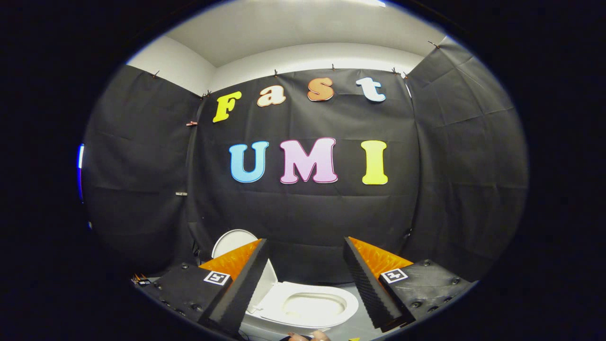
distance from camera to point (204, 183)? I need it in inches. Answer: ~41.9 inches
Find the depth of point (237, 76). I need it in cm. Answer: ~117.3 centimetres
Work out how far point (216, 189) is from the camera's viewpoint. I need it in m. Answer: ~1.036 metres
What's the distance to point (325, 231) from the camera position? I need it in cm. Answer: ~86.9 centimetres
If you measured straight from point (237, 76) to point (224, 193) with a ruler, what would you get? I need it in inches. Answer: ~53.6 inches
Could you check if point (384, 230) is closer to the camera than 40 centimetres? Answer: No
